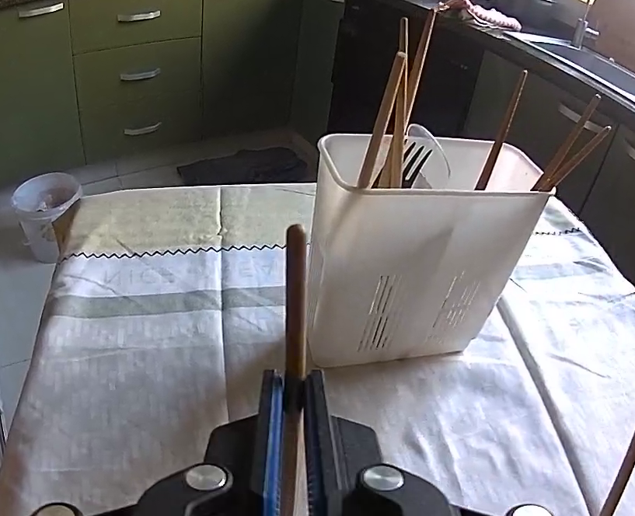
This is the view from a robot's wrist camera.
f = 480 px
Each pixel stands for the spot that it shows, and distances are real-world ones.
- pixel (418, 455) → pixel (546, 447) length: 0.105 metres.
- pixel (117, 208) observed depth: 0.456 metres.
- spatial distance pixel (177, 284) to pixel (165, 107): 1.475 metres.
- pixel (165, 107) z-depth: 1.667 metres.
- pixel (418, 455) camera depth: 0.296 metres.
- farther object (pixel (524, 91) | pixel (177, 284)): Pixel (524, 91).
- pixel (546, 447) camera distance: 0.307 metres.
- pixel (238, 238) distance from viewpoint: 0.442 metres.
